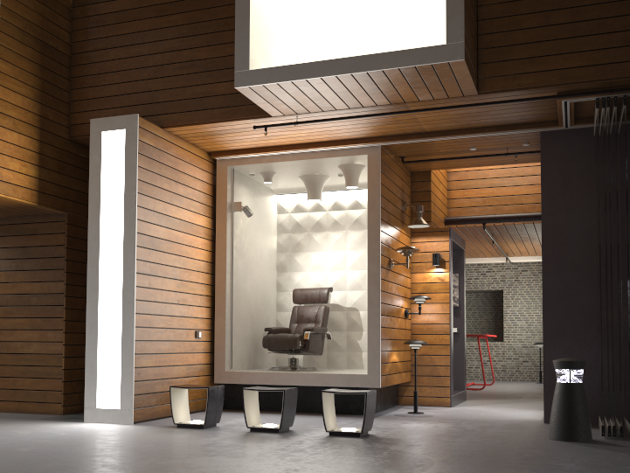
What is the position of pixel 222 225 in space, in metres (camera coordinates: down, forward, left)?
(-0.13, 9.26, 1.11)

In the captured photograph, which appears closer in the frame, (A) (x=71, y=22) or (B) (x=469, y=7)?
(B) (x=469, y=7)

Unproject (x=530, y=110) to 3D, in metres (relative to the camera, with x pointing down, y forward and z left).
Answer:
(-1.20, 7.72, -2.08)

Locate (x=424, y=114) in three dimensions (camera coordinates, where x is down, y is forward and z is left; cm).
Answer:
(-119, 780, -107)

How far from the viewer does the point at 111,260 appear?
7663 millimetres

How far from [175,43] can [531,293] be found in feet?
37.5

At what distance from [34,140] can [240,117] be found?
7.14 feet

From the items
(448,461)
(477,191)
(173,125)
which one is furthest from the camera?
(477,191)

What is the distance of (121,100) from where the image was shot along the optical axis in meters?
8.44

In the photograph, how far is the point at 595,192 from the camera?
25.9 feet

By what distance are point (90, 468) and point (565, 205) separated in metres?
5.58

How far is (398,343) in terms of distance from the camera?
9.39 meters

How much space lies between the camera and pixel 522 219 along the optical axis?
35.9 ft

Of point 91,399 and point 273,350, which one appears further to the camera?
point 273,350

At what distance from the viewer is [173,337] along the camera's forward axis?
27.0 ft

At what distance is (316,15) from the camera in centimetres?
870

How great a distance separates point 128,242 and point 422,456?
3711 millimetres

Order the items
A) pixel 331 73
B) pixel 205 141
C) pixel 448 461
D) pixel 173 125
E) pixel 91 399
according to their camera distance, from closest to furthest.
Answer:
pixel 448 461, pixel 331 73, pixel 91 399, pixel 173 125, pixel 205 141

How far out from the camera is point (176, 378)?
8.29 meters

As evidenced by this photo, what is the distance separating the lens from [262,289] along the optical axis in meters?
10.2

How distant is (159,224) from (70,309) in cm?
149

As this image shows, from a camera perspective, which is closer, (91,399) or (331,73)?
(331,73)

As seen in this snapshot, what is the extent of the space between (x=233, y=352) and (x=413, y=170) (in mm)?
3364
